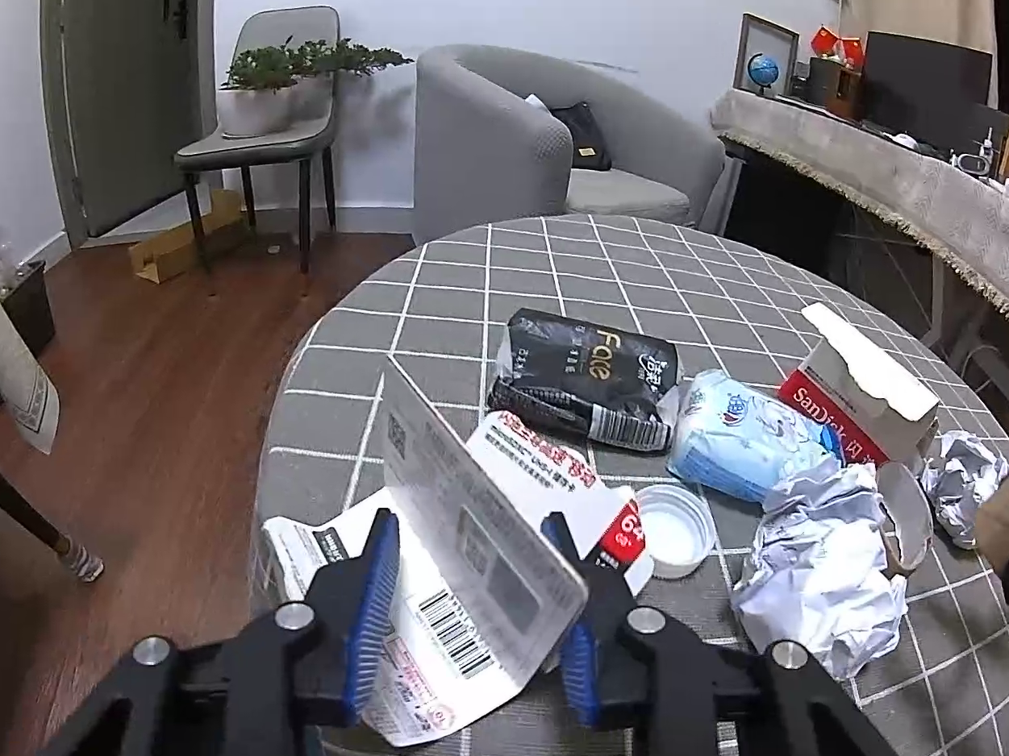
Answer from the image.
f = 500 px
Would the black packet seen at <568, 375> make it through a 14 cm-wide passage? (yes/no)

yes

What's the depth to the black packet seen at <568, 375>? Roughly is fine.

It's roughly 18 cm from the lens.

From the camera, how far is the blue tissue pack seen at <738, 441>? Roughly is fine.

Looks like 16 cm.

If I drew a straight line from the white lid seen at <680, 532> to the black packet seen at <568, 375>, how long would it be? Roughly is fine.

It comes to 7 cm.

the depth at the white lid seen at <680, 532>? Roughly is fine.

Its depth is about 15 cm.

